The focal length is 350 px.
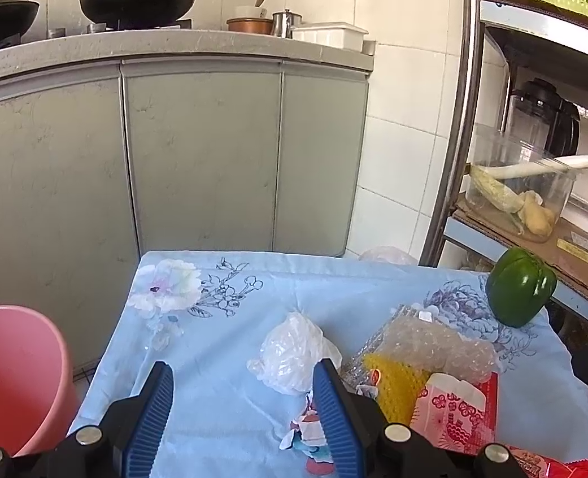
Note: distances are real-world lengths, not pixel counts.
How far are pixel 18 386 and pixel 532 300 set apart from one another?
2.035 feet

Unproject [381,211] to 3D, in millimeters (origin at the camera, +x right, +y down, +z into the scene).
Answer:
(298, -96, 1159)

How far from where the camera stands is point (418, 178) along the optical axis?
1.023 m

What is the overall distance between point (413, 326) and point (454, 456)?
19.4 centimetres

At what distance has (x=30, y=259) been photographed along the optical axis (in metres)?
0.522

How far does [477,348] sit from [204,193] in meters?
0.663

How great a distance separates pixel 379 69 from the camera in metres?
0.995

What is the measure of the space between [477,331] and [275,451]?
0.265 m

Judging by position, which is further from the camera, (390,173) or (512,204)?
(390,173)

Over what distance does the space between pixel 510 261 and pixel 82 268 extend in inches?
28.97

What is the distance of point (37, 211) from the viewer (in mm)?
507

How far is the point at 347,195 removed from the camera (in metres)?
1.184

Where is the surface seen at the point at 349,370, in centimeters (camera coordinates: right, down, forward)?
(4.6, 10.3, 26.2)

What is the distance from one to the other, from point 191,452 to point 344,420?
0.168 m

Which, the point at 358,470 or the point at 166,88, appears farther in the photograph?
the point at 166,88

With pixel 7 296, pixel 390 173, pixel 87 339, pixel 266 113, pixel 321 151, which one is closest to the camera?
pixel 7 296

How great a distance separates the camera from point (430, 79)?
2.915 feet

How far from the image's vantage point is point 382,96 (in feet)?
3.349

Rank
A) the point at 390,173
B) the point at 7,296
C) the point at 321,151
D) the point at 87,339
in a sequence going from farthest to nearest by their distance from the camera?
the point at 390,173, the point at 321,151, the point at 87,339, the point at 7,296

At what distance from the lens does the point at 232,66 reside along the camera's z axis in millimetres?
691

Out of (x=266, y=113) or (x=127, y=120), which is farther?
(x=266, y=113)

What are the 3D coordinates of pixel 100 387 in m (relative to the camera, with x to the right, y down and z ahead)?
(-0.147, 0.112, 0.219)

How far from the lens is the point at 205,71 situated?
652 millimetres
